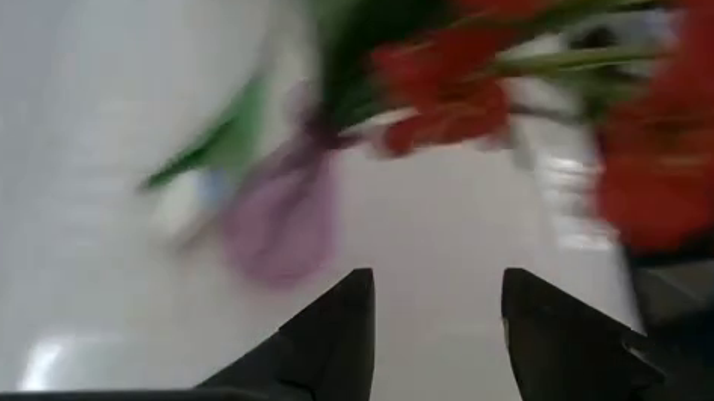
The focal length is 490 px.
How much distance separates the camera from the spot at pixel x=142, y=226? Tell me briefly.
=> 30.9 cm.
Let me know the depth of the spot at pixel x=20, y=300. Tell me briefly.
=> 27.2 cm from the camera.
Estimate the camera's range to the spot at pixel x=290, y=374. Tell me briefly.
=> The camera is 6.3 cm from the spot at pixel x=290, y=374.
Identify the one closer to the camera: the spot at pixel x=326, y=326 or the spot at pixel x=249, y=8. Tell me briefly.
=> It's the spot at pixel x=326, y=326.
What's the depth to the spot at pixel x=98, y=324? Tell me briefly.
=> I'd say 27.9 cm.
